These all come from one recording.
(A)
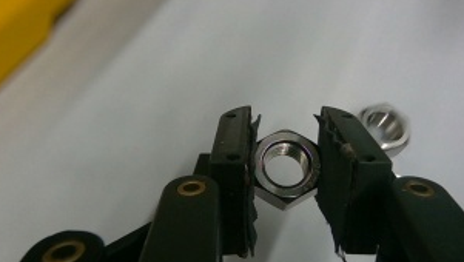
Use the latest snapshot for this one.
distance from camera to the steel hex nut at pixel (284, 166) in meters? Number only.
0.126
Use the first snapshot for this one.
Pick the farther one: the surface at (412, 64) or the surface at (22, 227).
surface at (412, 64)
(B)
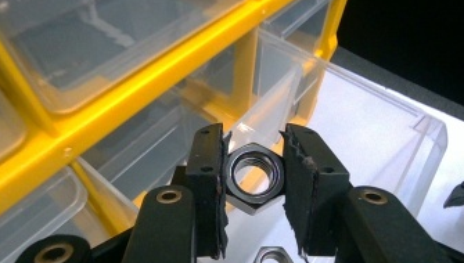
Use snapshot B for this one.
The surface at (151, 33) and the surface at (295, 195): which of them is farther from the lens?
surface at (151, 33)
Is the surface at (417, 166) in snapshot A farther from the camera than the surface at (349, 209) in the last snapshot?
yes
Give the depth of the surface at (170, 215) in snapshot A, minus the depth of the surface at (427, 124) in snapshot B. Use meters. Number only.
-0.075
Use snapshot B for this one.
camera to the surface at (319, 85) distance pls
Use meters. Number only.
0.173
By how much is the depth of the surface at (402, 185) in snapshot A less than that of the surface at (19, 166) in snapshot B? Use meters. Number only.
0.024
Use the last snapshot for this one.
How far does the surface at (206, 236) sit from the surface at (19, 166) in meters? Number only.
0.065
